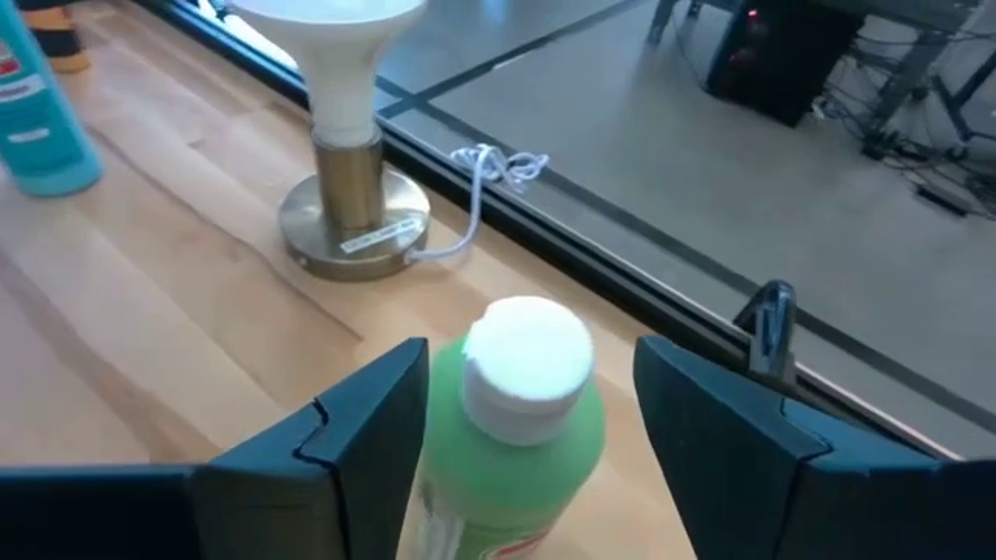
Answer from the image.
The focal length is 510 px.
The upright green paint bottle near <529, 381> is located 1.0cm from the end effector's fingertips.
